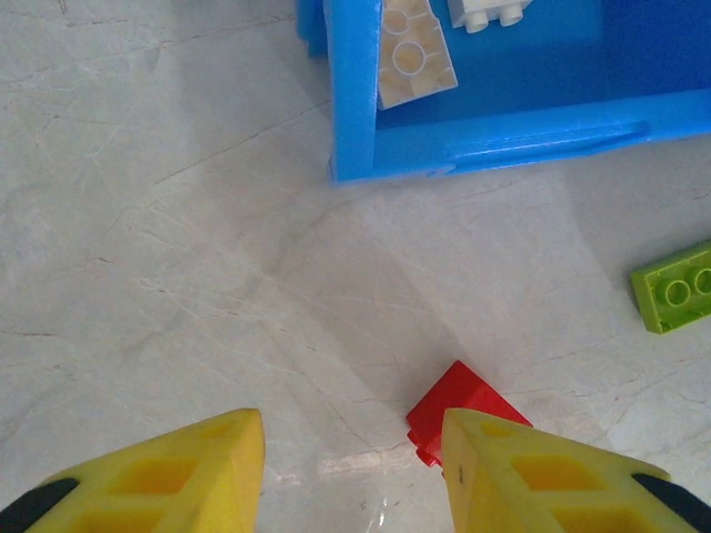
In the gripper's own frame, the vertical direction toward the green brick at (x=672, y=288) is down.
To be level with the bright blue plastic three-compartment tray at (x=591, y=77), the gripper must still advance 15 cm.
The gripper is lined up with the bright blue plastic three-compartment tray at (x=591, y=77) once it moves 11 cm right and 6 cm up.
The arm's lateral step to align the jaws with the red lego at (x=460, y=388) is 5 cm right.
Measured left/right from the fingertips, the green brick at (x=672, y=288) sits 16 cm right.
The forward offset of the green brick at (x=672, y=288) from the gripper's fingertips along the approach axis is 12 cm.
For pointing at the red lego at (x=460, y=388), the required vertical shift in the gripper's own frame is down.
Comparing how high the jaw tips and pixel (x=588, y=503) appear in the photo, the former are higher.
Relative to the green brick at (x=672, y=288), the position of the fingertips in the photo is lower.
